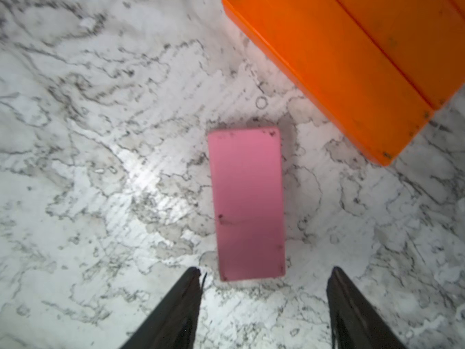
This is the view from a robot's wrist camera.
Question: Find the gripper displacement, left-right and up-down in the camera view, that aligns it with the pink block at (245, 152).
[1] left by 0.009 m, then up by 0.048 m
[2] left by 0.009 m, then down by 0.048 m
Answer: 1

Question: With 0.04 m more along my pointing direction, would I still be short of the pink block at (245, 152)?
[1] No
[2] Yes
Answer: 1

